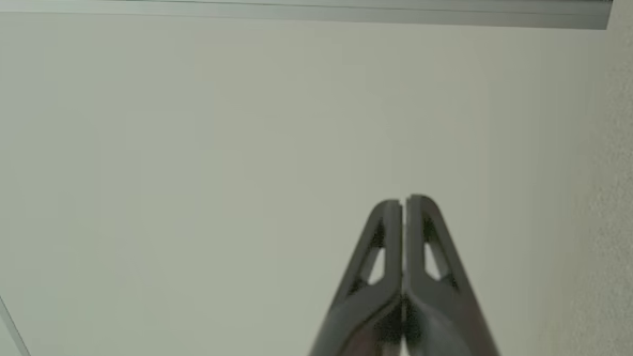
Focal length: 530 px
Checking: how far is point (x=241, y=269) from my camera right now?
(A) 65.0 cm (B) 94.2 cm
B
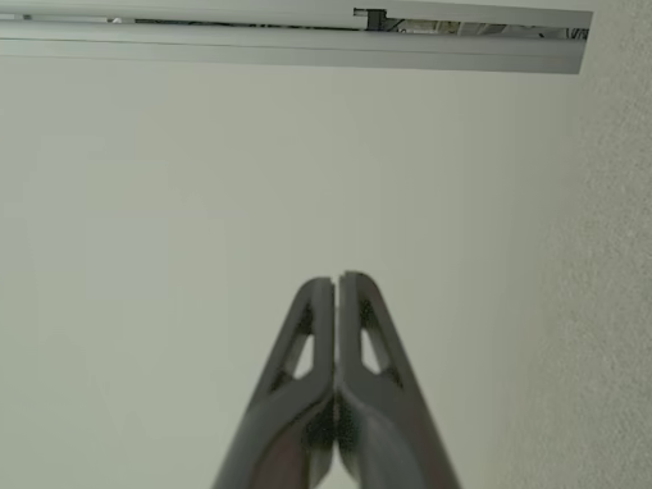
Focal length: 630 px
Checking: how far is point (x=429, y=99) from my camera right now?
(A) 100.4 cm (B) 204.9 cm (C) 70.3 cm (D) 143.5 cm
C
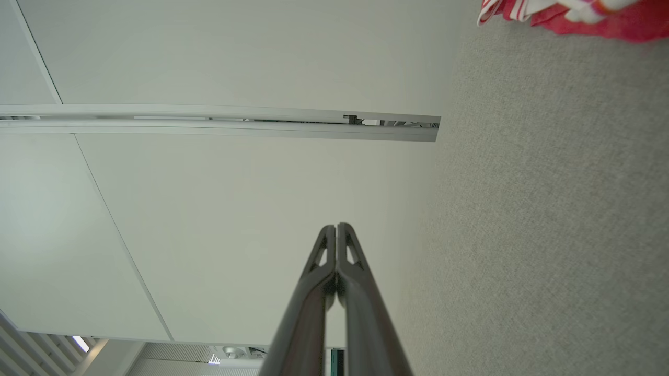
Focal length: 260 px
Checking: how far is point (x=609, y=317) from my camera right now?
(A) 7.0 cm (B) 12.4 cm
B
